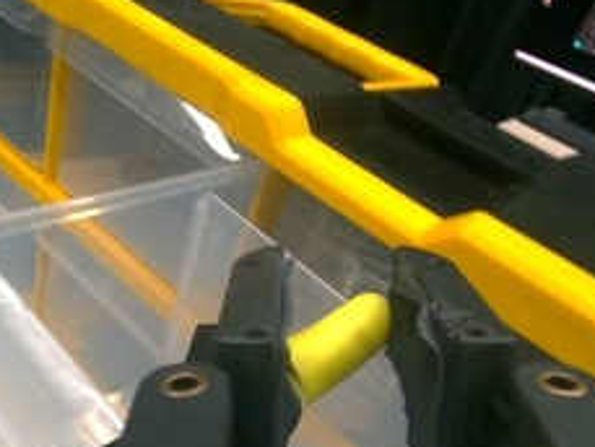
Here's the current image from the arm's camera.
Of the two, the point at (x=45, y=214) and the point at (x=474, y=437), the farther is the point at (x=45, y=214).
The point at (x=453, y=245) lies at roughly 5.8 inches from the camera.
Along the camera's viewing axis, the point at (x=50, y=16) is 9.1 inches out.
A string stretched from the point at (x=453, y=245) to the point at (x=474, y=437) would measure 3.1 inches.
The camera's distance to the point at (x=562, y=48) is greater than its distance to the point at (x=128, y=204) by 50.8 inches.
The point at (x=507, y=97) is at a depth of 72.6 inches.
In the real scene, the point at (x=128, y=204) and the point at (x=507, y=97) are separated by 74.1 inches, point to point.
A straight line from the point at (x=562, y=48) to the point at (x=45, y=214) would be 61.3 inches long.
